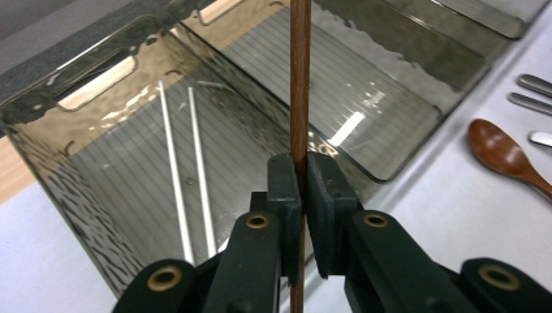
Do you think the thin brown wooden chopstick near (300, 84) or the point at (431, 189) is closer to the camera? thin brown wooden chopstick near (300, 84)
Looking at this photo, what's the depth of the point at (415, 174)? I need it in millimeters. 275
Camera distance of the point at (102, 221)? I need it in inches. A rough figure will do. 9
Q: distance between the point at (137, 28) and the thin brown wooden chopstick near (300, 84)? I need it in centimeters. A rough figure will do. 25
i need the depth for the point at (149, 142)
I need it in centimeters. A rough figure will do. 29
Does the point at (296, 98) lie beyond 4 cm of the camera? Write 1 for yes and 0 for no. 1
